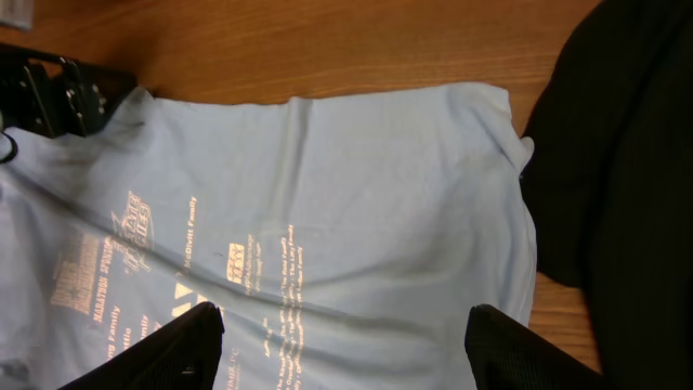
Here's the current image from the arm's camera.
Question: Does the fabric at (326, 215) lie left or right of the jaws?
Answer: left

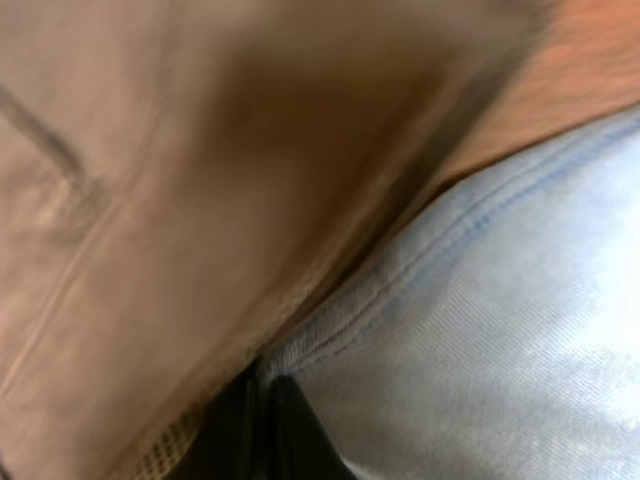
Question: Does the fabric at (491, 364) lie left or right of the jaws?
Answer: right

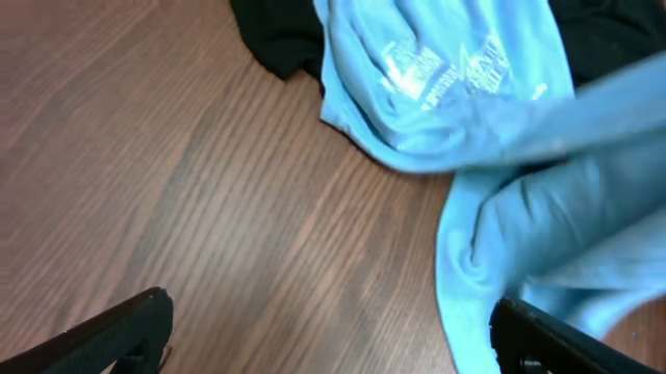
Question: Does the black garment at (278, 22) lie left or right of the jaws?
Answer: left

